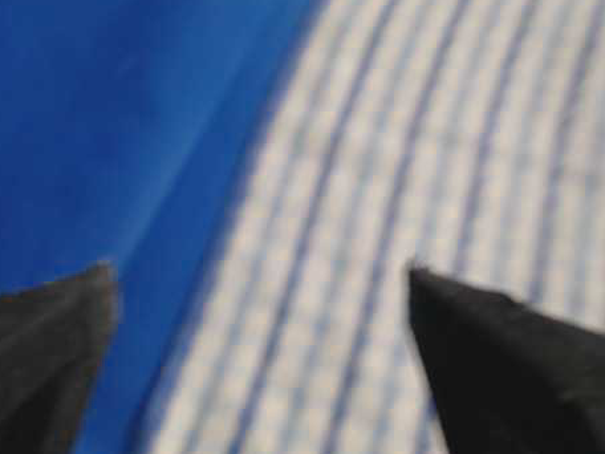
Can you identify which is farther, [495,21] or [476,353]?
[495,21]

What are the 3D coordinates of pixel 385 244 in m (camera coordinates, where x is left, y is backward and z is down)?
(-0.030, -0.310, 0.007)

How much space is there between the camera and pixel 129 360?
0.278 metres

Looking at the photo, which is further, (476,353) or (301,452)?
(301,452)

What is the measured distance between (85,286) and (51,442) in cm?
2.7

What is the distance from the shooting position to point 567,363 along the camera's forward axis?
107 millimetres

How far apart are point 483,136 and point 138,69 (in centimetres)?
14.3

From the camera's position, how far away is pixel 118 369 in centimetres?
27.6

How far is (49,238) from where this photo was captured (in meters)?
0.299

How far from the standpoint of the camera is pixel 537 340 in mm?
116

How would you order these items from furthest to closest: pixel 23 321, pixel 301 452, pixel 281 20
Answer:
pixel 281 20, pixel 301 452, pixel 23 321

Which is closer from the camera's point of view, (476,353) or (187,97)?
(476,353)

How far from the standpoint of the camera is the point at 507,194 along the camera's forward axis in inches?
12.83

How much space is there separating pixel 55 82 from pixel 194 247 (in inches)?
3.83

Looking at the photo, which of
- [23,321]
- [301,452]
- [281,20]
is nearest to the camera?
[23,321]

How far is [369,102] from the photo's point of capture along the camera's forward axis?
34.6 centimetres

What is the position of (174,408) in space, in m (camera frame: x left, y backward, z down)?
(0.041, -0.270, 0.059)

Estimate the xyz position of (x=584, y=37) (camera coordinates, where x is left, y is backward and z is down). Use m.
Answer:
(-0.121, -0.374, -0.081)

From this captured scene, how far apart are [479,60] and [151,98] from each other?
13.8 centimetres

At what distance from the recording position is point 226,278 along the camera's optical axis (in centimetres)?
29.8

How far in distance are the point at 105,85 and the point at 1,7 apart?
6.2cm

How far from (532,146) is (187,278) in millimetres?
146

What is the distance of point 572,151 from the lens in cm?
33.9
